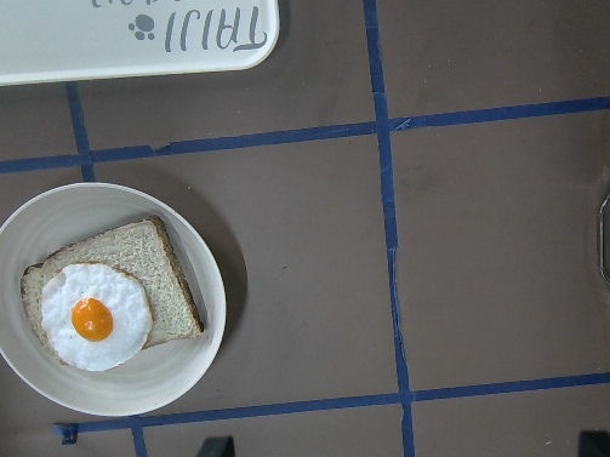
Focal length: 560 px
What is the direct line distance between the fried egg located at (96, 313) and the plate located at (74, 212) in centimeters?
8.3

I'd like to know the width of the fried egg located at (96, 313). Give it in centimeters.
9.1

From the camera, how far is the fried egg located at (96, 313) in centimeters?
45.6

